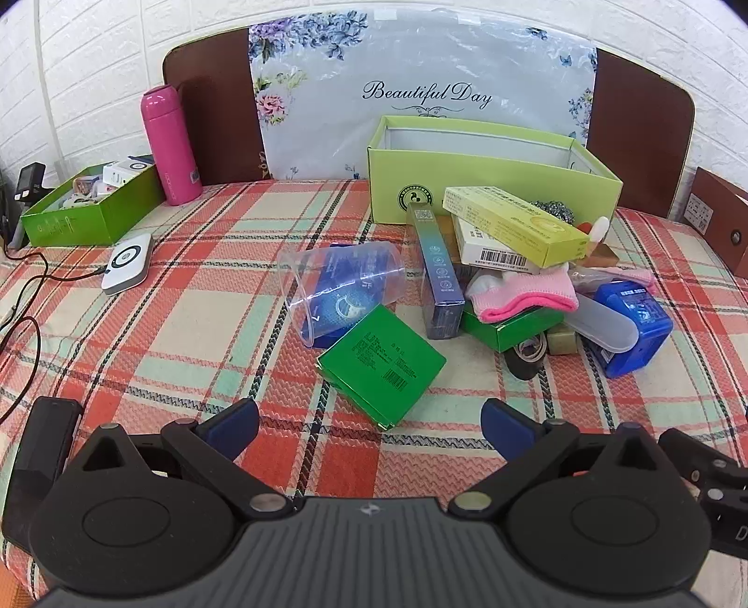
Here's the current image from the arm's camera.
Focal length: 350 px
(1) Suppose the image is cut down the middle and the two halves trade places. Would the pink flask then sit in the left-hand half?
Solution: no
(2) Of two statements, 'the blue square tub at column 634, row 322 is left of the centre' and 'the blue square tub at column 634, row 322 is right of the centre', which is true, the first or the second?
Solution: the second
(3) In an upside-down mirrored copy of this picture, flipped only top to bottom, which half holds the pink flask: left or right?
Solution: left
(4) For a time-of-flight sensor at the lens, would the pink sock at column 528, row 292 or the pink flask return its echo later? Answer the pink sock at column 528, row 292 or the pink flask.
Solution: the pink flask
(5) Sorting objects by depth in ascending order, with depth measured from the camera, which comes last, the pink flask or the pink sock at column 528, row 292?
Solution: the pink flask
